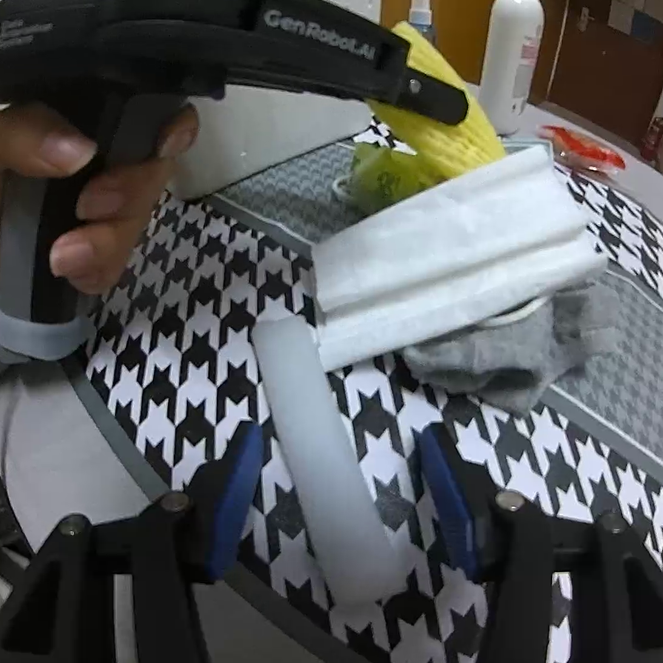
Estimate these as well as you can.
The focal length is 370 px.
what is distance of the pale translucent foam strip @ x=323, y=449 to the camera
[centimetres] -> 11.7cm.
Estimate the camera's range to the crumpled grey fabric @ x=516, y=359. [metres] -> 0.117m.
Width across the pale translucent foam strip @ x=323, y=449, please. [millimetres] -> 23mm.
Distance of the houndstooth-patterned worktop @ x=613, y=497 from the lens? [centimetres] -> 10.7cm.
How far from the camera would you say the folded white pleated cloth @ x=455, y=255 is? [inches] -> 5.0in.
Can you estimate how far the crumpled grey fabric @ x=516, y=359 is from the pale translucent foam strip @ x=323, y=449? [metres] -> 0.072m.
